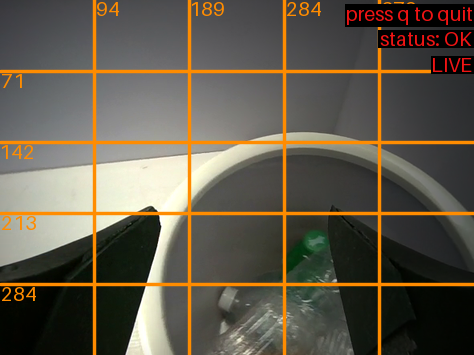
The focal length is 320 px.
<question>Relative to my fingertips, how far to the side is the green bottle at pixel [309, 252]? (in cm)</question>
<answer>The left/right displacement of the green bottle at pixel [309, 252] relative to the tool tip is 6.2 cm to the right.</answer>
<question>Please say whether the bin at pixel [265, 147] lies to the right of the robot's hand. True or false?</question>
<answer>true</answer>
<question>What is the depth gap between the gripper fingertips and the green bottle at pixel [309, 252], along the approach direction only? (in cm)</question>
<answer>The green bottle at pixel [309, 252] lies ahead of the gripper tips, along the gripper axis, by 7.3 cm.</answer>
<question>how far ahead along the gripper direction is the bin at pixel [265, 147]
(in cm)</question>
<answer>The remaining forward travel before the fingers are even with the bin at pixel [265, 147] is 12.0 cm.</answer>
